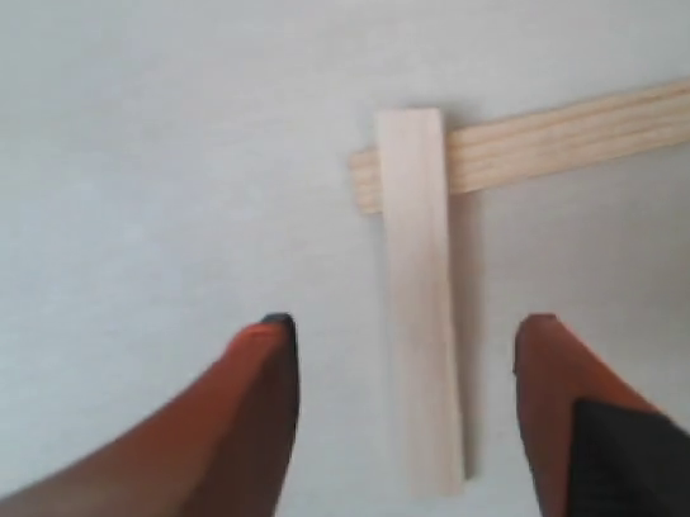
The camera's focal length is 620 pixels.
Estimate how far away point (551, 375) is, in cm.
9.7
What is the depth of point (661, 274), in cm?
20.8
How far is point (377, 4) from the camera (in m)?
0.20
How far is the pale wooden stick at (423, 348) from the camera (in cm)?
19.7
